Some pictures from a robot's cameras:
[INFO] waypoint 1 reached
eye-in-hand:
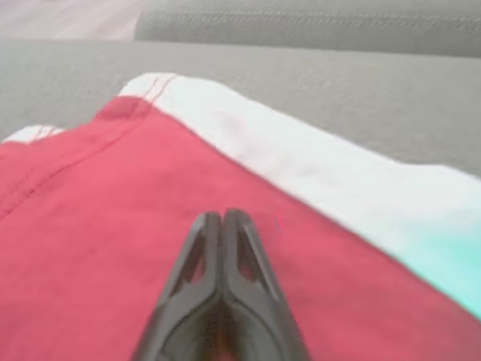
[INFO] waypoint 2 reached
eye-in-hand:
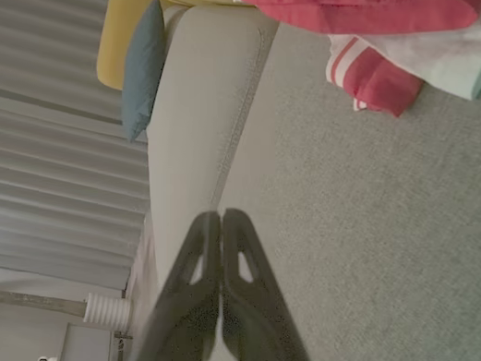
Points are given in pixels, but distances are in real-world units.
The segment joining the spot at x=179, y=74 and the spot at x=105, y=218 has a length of 3220 millimeters.
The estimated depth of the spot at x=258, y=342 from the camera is 70 millimeters.
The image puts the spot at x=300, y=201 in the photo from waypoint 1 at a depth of 108 millimeters.
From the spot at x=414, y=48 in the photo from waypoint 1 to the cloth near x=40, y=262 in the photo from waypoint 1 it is 438 millimeters.
